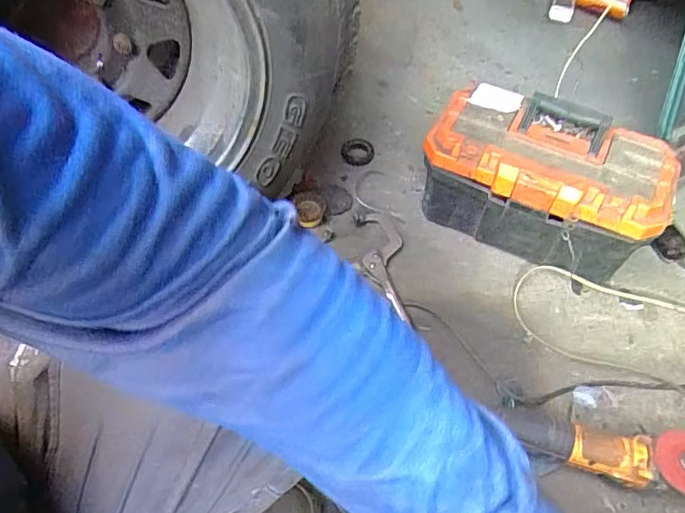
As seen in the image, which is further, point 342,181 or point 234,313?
point 342,181

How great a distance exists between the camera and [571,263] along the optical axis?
0.91 meters

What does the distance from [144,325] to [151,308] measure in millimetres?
12

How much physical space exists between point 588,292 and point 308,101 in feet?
1.93

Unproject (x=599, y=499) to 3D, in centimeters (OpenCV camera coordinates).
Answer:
(36.3, 34.2, 70.4)

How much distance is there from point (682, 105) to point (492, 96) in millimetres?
357

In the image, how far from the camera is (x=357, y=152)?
115.1 cm

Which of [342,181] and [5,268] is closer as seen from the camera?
[5,268]

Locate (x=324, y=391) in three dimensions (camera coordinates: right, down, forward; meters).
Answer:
(-0.009, 0.066, 0.250)

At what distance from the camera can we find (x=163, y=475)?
1.122 ft

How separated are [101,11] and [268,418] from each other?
25.81 inches

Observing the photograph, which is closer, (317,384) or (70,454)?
(317,384)

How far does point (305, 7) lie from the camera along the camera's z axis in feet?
2.28

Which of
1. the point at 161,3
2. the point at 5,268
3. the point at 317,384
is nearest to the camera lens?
the point at 5,268

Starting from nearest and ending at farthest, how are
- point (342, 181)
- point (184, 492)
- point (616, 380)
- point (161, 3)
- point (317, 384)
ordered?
point (317, 384), point (184, 492), point (161, 3), point (616, 380), point (342, 181)

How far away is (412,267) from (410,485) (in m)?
0.73

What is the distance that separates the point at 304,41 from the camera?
693 millimetres

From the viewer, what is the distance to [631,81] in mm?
1385

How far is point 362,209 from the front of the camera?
1.03 m

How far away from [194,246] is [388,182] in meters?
0.88

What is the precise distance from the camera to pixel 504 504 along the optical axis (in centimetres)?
24.7

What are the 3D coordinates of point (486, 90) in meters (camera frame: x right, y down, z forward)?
(0.253, -0.288, 0.937)

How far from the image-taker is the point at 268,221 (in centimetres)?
25.0
